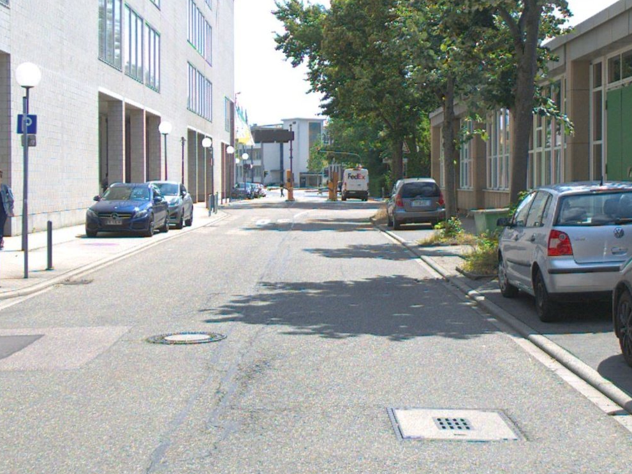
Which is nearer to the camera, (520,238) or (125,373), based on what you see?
(125,373)

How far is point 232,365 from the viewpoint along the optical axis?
8.89 metres

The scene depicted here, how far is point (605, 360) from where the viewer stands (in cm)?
885

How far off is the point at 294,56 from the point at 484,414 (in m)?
67.0

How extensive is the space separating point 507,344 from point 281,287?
19.4ft

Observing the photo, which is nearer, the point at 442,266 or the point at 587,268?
the point at 587,268

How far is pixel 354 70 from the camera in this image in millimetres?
36505

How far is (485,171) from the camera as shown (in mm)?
40214

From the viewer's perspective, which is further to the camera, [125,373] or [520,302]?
[520,302]

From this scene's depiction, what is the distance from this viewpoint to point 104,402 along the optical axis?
7.51m

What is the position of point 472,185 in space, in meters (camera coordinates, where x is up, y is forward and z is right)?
(2.13, 44.31, 6.76)

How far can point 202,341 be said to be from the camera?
10137mm

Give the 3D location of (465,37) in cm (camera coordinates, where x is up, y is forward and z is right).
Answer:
(301, 1610, 237)

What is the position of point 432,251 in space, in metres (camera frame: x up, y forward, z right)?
(-0.30, 22.84, 2.58)

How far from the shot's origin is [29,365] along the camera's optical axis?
9082 millimetres

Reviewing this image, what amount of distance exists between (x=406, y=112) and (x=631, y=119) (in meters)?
17.9

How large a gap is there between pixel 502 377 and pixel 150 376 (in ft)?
9.25

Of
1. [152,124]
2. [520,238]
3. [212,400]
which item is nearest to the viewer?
[212,400]

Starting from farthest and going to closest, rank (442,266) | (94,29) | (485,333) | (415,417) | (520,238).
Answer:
(94,29), (442,266), (520,238), (485,333), (415,417)

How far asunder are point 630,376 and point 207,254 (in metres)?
15.1

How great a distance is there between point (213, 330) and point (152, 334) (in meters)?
0.63

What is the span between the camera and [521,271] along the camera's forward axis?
1133 cm

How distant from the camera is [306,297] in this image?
560 inches
